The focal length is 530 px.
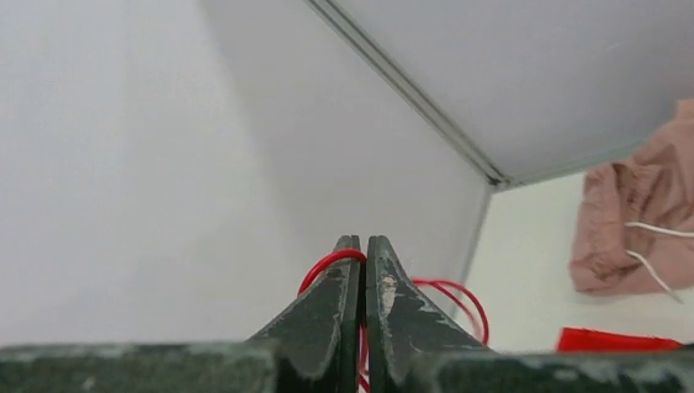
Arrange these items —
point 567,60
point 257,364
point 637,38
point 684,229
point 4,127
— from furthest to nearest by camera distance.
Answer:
point 567,60 > point 637,38 > point 684,229 > point 4,127 > point 257,364

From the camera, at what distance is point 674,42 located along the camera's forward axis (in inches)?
29.21

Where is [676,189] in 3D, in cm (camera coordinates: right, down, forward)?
(45.1, -1.0, 70.4)

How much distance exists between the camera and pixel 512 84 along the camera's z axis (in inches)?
36.37

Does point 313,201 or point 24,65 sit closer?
point 24,65

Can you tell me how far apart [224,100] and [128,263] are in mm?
271

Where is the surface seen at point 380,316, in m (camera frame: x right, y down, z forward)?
(0.006, 0.020, 0.090)

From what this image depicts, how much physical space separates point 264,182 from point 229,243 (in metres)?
0.108

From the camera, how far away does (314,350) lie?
0.074m

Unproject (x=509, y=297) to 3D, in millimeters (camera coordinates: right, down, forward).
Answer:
(269, 166, 872)

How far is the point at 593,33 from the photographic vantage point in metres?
0.784

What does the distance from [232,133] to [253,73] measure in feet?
0.364

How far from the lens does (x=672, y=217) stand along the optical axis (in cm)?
69.8

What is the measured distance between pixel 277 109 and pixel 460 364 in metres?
0.835

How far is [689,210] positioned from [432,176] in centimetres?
45.1

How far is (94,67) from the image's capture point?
0.693m

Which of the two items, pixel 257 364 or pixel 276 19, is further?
pixel 276 19

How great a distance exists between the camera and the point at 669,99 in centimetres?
81.8

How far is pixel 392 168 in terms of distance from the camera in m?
0.968

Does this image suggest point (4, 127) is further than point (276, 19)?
No

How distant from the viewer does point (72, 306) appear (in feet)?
2.049

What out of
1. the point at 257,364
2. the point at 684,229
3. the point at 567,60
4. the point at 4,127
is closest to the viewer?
the point at 257,364

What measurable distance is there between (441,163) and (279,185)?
0.376 metres
